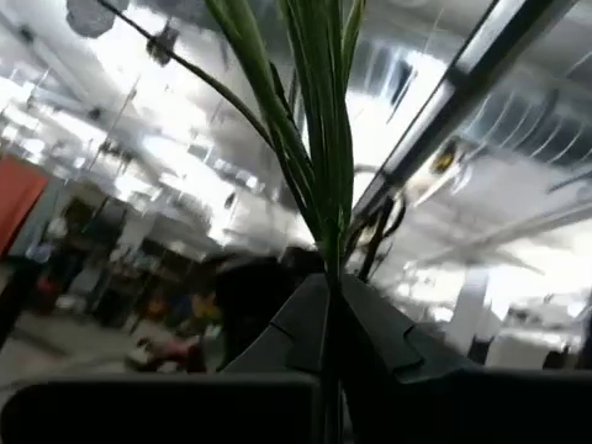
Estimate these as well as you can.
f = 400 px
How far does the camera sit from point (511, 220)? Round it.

373 centimeters

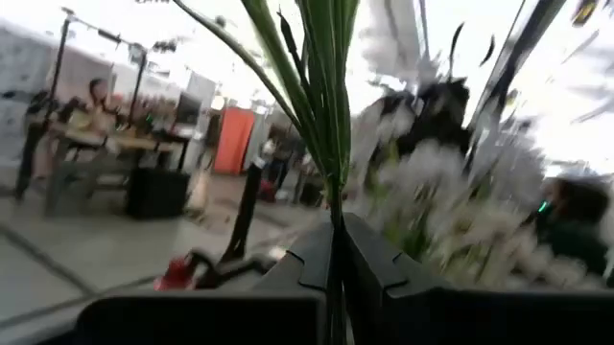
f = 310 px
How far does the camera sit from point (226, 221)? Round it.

423 centimeters

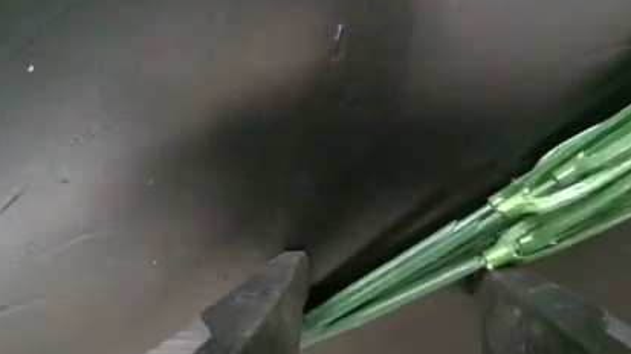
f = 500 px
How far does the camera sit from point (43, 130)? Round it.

10 centimeters

